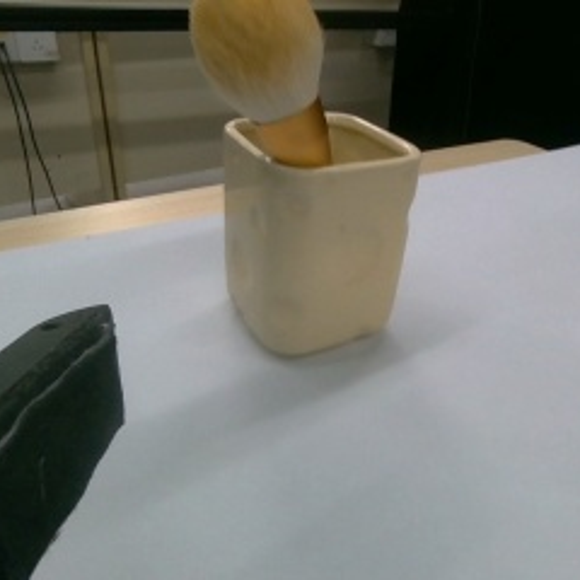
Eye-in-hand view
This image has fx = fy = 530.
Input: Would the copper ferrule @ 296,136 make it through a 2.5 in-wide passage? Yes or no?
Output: yes
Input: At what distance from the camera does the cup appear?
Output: The camera is 9.3 in from the cup.
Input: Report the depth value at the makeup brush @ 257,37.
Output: The camera is 6.9 in from the makeup brush @ 257,37.
